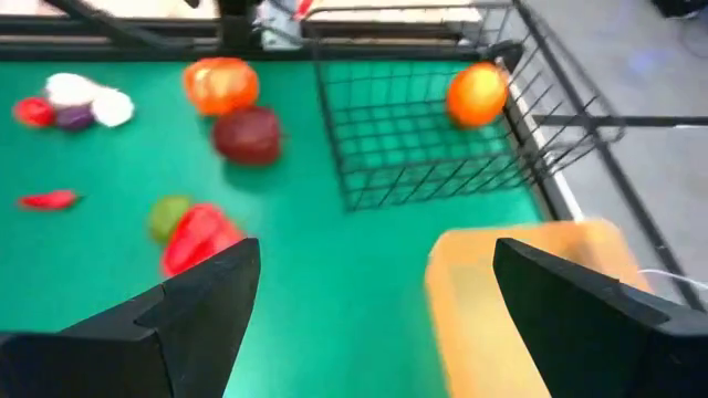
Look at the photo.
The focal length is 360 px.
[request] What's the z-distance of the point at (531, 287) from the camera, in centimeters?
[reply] Maybe 9.2 centimeters.
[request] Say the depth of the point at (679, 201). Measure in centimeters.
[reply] 157.8 centimeters, roughly.
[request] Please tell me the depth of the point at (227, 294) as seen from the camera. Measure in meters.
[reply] The depth is 0.083 meters.
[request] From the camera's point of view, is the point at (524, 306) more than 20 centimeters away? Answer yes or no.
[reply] no
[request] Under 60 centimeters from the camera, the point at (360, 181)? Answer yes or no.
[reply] yes
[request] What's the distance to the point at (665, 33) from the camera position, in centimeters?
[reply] The depth is 230.8 centimeters.
